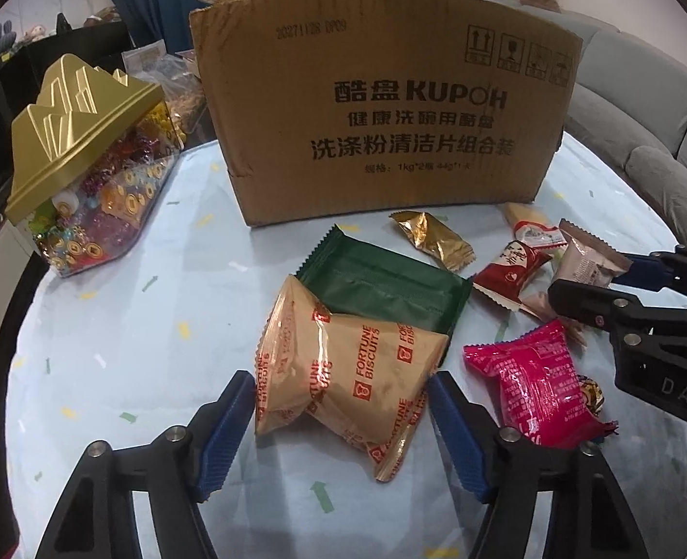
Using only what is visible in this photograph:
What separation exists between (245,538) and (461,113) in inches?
9.59

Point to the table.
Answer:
(127, 332)

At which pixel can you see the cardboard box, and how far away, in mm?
[384,109], 144 mm

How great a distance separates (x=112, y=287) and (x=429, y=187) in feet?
0.81

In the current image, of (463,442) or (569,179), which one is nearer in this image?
(463,442)

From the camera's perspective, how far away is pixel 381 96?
137 mm

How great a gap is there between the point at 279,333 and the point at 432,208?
0.492 feet

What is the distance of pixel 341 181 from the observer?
0.593 feet

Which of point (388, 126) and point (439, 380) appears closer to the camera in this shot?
point (439, 380)

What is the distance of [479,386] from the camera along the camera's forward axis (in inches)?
4.88

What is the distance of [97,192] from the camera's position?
0.17m

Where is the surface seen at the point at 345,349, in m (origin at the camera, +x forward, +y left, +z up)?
(0.100, -0.001, -0.024)

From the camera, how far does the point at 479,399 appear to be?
0.394ft

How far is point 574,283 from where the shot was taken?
0.365 ft

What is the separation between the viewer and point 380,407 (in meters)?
0.10

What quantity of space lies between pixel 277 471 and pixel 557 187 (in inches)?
12.62

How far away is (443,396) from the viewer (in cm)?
9.2

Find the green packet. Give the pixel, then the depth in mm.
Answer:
[394,284], 152 mm

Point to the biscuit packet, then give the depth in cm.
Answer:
(345, 380), 9.5 cm

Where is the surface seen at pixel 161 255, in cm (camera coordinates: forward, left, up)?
(19.4, 13.7, 2.0)

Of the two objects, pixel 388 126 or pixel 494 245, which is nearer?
pixel 388 126
